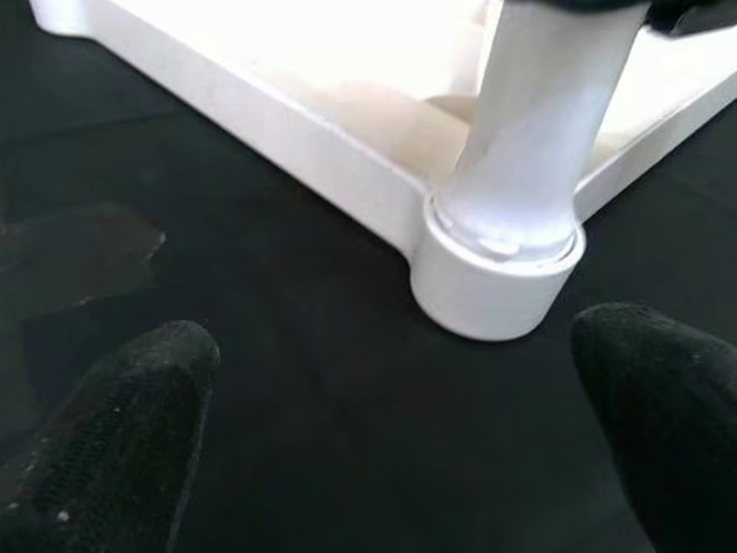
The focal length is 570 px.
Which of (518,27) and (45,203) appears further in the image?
(45,203)

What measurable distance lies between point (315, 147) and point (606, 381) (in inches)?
7.72

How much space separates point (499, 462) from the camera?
0.615ft

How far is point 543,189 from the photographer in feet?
0.601

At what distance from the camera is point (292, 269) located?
0.787ft

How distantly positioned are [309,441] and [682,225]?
23.5 cm

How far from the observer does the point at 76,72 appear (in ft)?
1.092

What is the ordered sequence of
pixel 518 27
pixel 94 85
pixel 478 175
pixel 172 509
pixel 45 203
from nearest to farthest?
1. pixel 172 509
2. pixel 518 27
3. pixel 478 175
4. pixel 45 203
5. pixel 94 85

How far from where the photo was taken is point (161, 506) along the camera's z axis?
7.4cm

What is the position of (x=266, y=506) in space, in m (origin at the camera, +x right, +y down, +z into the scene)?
(-0.030, 0.068, 0.167)

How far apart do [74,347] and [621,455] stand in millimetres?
183

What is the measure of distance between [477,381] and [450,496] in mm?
46

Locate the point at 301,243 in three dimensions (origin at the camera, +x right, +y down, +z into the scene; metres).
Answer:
(-0.030, -0.015, 0.252)

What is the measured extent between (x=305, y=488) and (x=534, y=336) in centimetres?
11.0

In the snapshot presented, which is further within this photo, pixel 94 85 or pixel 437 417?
pixel 94 85

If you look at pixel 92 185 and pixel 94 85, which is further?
pixel 94 85

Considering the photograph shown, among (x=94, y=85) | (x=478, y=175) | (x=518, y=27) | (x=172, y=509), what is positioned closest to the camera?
(x=172, y=509)

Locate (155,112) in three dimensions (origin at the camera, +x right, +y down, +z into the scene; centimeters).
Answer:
(-11.8, -9.1, 31.3)

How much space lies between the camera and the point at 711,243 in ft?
0.968

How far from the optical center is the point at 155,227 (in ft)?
0.815

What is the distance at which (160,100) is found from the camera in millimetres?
323

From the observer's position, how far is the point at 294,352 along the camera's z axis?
0.689 feet

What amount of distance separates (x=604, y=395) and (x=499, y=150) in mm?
105
